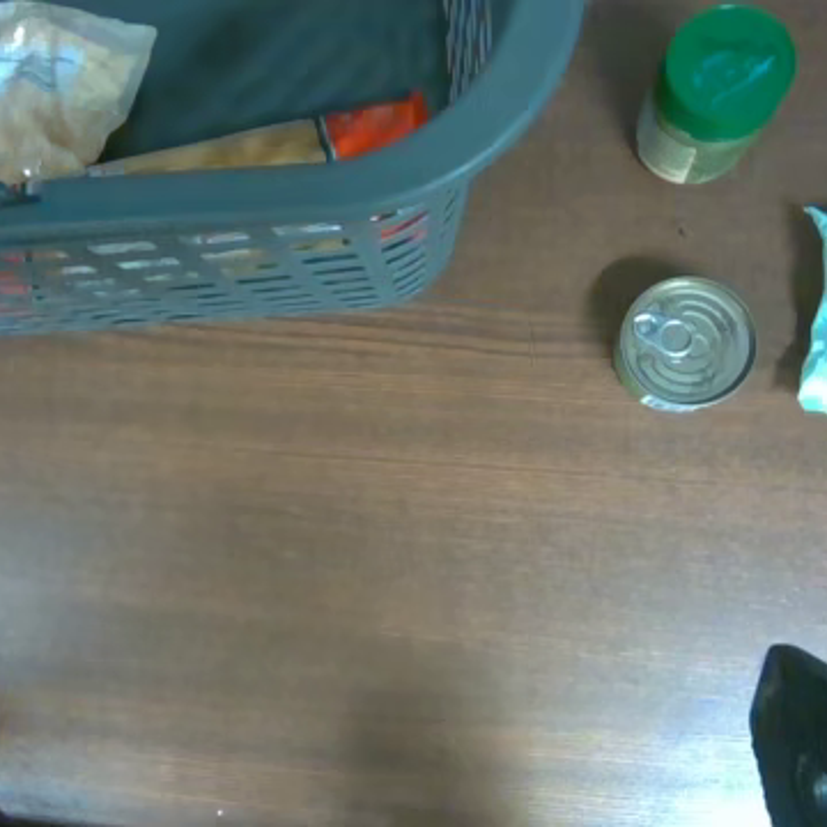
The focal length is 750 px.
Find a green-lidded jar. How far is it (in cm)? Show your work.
Location: (727, 76)
Endpoints: (659, 67), (768, 122)
Apparent span = √((768 - 659)² + (122 - 67)²) = 122 px
Physical span ≈ 6.4 cm
Distance from the camera = focal length · physical span / apparent span = 750 · 6.4 / 122 = 39.3 cm
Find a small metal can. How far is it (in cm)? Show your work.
Location: (685, 345)
Endpoints: (685, 276), (685, 412)
Apparent span = 412 - 276 = 136 px
Physical span ≈ 7.8 cm
Distance from the camera = focal length · physical span / apparent span = 750 · 7.8 / 136 = 43.0 cm
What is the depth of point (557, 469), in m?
0.460
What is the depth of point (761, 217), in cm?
46.3
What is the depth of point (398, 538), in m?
0.467
